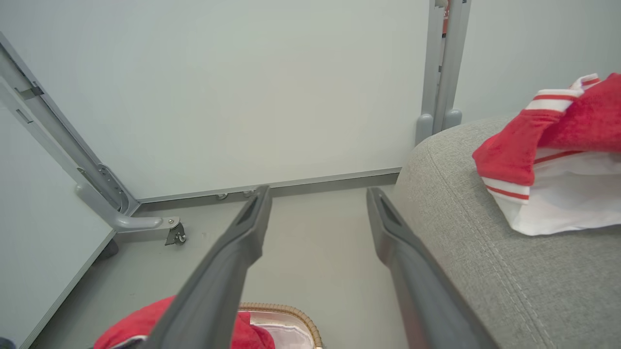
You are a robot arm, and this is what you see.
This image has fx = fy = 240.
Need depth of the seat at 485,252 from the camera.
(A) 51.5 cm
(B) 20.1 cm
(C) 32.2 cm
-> (B)
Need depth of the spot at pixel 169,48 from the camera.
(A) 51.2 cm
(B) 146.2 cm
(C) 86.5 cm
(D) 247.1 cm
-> (A)
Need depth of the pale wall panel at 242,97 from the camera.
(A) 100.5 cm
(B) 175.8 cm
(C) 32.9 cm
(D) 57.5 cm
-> (D)
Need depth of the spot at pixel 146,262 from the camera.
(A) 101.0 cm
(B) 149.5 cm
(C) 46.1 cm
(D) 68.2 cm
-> (D)
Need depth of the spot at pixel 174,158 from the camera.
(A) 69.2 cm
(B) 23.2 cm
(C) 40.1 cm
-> (A)
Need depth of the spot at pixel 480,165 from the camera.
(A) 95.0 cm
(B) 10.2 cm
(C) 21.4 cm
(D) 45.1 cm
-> (C)
